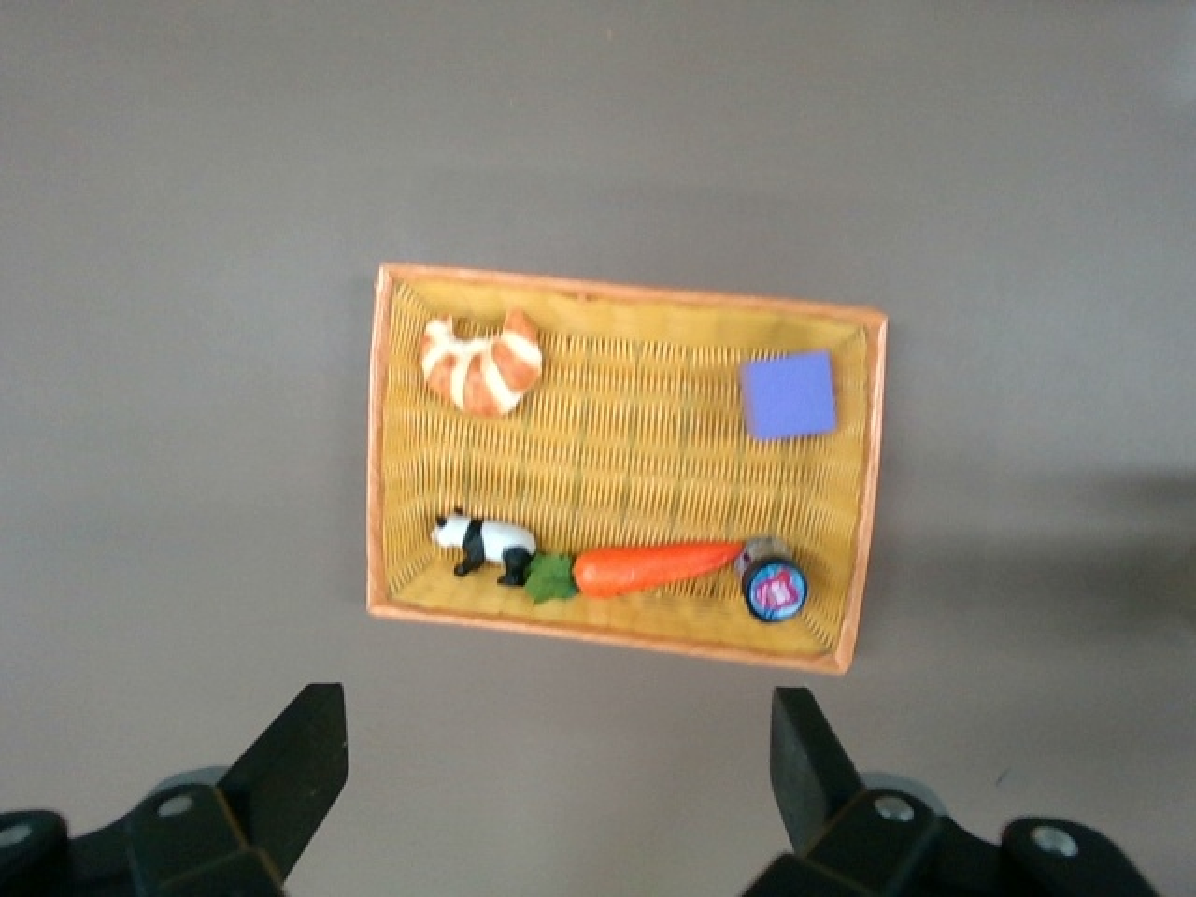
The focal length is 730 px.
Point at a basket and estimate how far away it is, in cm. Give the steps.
Pixel: (628, 449)
Opposite edges: (369, 442), (875, 492)
Apparent size = √((875 − 369)² + (492 − 442)²) = 508 px
Physical size ≈ 39.8 cm
Distance = focal length × physical size / apparent size = 730 × 39.8 / 508 = 57.2 cm
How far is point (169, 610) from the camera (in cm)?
66.9
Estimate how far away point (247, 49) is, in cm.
61.4
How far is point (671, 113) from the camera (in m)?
0.59
